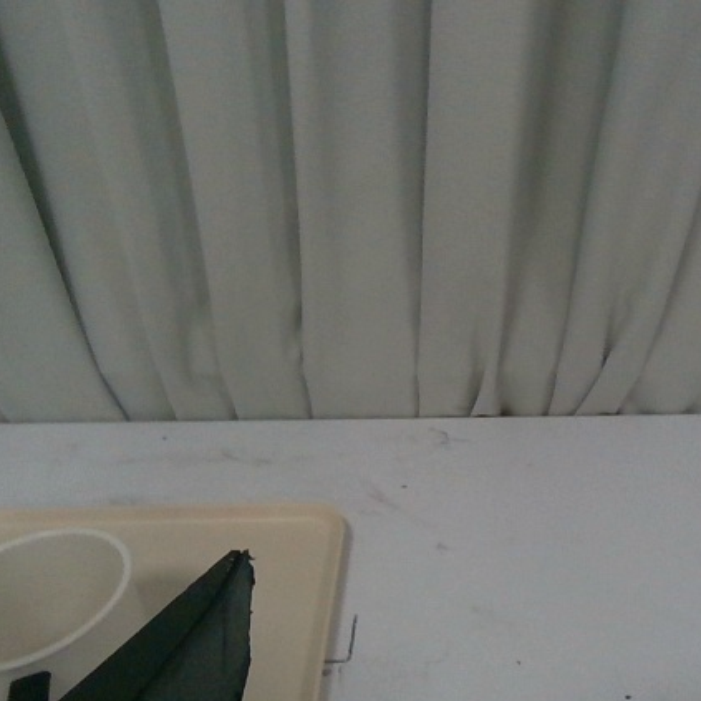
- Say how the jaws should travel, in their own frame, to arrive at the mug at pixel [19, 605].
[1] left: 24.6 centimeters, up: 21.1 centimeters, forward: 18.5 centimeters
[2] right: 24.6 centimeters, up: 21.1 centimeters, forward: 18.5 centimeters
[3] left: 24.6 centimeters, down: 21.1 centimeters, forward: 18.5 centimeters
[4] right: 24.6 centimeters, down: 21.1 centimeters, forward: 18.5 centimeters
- [3] left: 24.6 centimeters, down: 21.1 centimeters, forward: 18.5 centimeters
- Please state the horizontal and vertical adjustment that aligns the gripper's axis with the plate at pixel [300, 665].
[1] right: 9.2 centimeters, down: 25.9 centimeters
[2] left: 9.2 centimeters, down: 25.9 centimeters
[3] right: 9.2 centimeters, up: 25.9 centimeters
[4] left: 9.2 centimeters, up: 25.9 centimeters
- [2] left: 9.2 centimeters, down: 25.9 centimeters
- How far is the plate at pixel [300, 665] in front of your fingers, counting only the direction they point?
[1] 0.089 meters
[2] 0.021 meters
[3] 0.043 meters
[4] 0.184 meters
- [4] 0.184 meters
